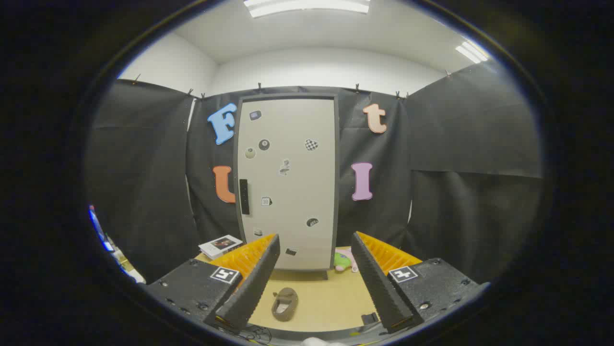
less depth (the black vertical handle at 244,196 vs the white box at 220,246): black vertical handle
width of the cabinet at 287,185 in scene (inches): 14.5
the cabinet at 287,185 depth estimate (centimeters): 56.1
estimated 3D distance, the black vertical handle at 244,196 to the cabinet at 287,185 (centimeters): 17.3
